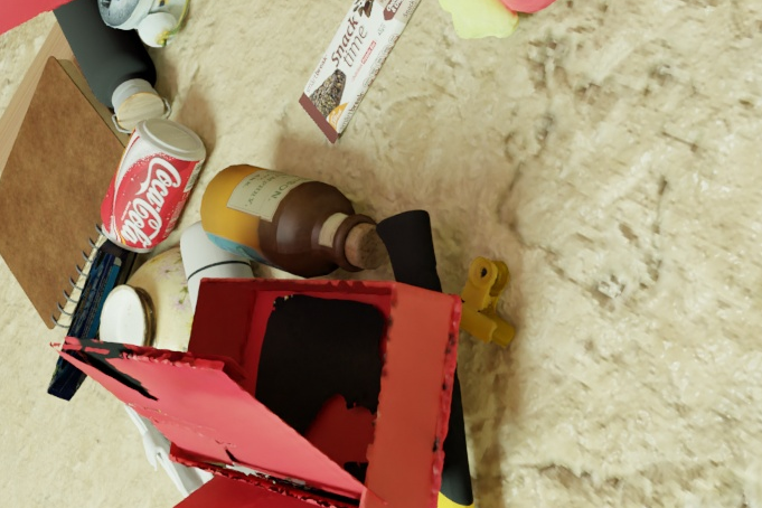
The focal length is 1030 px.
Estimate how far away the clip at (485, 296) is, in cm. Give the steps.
Edges: (486, 257), (486, 343)
Physical size ~ 5.2 cm
Size in pixels = 343 - 257 = 86 px
Distance from the camera = focal length * physical size / size in pixels = 1030 * 5.2 / 86 = 62.3 cm
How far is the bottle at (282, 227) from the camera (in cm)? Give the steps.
Edges: (202, 195), (386, 257)
Physical size ~ 13.6 cm
Size in pixels = sqrt((386 - 202)**2 + (257 - 195)**2) = 194 px
Distance from the camera = focal length * physical size / size in pixels = 1030 * 13.6 / 194 = 72.2 cm
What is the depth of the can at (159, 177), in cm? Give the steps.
Edges: (179, 122), (124, 248)
Physical size ~ 11.6 cm
Size in pixels = sqrt((179 - 124)**2 + (248 - 122)**2) = 137 px
Distance from the camera = focal length * physical size / size in pixels = 1030 * 11.6 / 137 = 87.2 cm
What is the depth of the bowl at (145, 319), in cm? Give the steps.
Edges: (170, 248), (170, 350)
Physical size ~ 8.6 cm
Size in pixels = 350 - 248 = 102 px
Distance from the camera = focal length * physical size / size in pixels = 1030 * 8.6 / 102 = 86.8 cm
